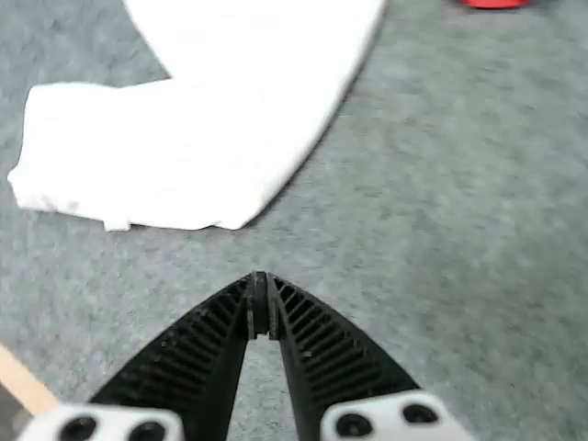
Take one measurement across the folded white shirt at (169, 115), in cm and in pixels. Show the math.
Real size ≈ 18.5 cm
Opposite edges: (24, 115), (333, 115)
Size in the image = 333 - 24 = 309 px
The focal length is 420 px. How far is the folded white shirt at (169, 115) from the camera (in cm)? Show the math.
Distance from the camera = focal length · real size / size in the image = 420 · 18.5 / 309 = 25.1 cm
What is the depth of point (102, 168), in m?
0.245
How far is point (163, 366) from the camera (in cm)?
9.0
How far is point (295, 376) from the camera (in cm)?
9.1
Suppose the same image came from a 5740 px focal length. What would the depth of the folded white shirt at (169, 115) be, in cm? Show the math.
Distance from the camera = focal length · real size / size in the image = 5740 · 18.5 / 309 = 343.7 cm
